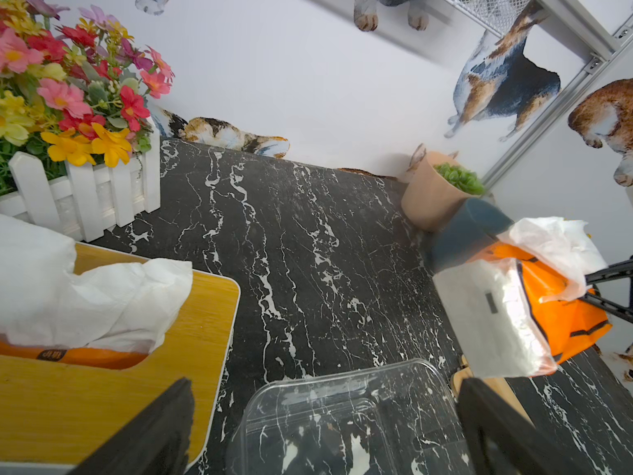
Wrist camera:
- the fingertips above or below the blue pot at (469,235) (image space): below
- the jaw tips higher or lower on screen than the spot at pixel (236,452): higher
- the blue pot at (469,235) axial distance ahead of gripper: 14.1 in
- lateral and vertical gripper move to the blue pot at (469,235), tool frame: 9.4 in right and 4.8 in down
